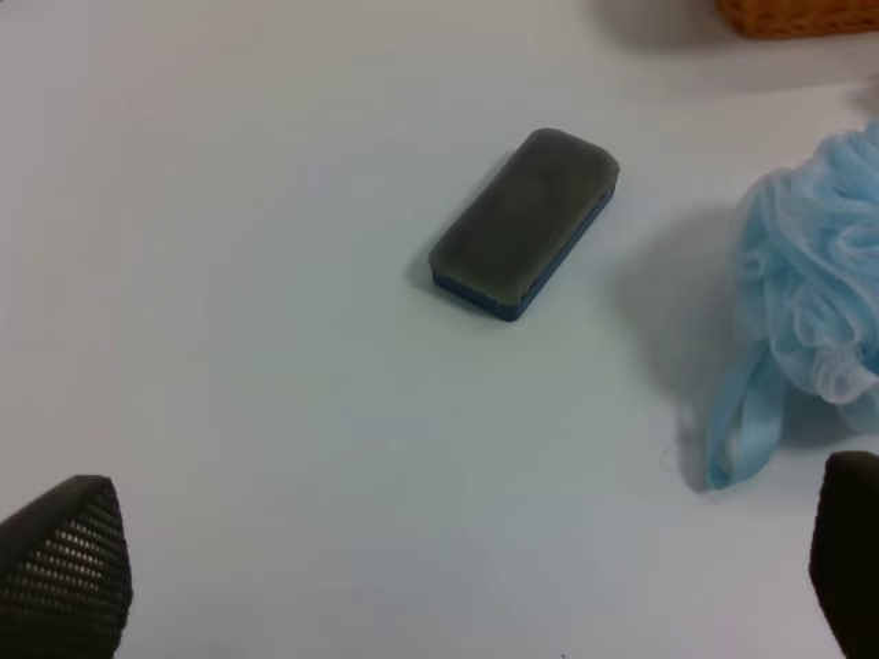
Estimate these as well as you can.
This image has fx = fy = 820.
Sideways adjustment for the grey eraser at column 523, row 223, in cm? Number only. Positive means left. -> -3.3
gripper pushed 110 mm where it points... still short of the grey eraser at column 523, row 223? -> yes
